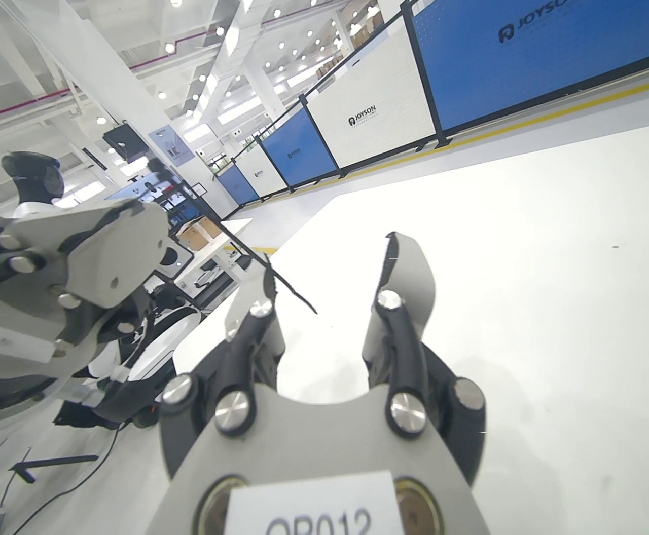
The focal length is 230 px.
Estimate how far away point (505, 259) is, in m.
0.243
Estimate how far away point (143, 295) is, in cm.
13.9
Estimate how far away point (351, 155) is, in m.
2.789
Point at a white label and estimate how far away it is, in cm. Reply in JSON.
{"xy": [309, 501], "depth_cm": 4.4}
